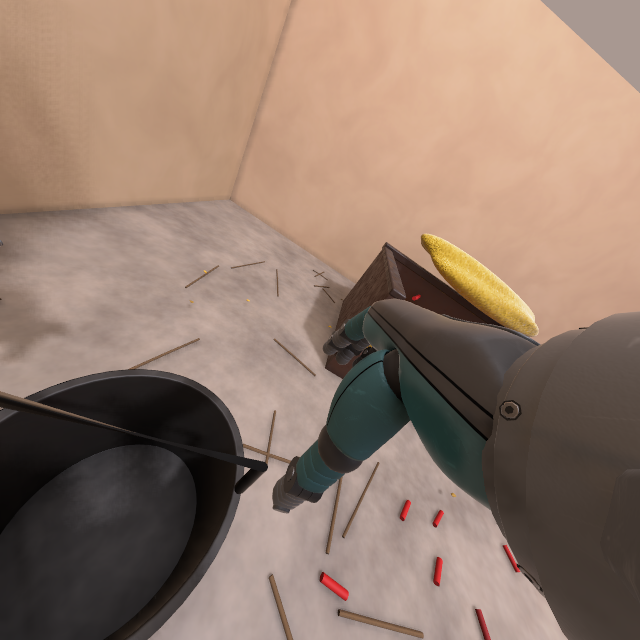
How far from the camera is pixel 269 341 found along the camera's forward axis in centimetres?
104.6

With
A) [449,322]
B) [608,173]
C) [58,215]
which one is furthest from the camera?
[608,173]

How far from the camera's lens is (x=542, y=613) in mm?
793

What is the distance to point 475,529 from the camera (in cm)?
89.8

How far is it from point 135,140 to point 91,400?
128.7 cm

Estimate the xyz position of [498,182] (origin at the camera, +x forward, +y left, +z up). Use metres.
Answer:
(1.639, -1.290, 0.994)

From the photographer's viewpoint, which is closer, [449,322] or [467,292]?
[449,322]

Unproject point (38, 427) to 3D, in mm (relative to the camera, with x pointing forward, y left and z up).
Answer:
(335, 415, -159)

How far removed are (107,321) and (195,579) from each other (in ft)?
2.52

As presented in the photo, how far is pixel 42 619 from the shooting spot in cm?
35.0

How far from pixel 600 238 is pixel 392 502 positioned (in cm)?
237.5

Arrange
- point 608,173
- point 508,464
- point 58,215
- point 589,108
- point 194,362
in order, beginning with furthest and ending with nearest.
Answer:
point 608,173 → point 589,108 → point 58,215 → point 194,362 → point 508,464

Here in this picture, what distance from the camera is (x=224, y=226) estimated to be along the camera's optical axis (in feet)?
5.37

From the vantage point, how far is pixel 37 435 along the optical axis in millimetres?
343

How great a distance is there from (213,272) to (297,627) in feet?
4.13

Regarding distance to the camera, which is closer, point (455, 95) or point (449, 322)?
point (449, 322)

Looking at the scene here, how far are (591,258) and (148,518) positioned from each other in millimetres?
2903

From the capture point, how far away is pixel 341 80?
154.3 cm

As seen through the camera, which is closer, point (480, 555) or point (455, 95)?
point (480, 555)

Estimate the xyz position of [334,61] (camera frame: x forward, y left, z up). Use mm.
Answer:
(1506, -96, 1717)

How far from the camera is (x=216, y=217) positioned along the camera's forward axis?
167.4 centimetres

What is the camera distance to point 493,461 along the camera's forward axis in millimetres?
47

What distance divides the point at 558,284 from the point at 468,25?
74.35 inches
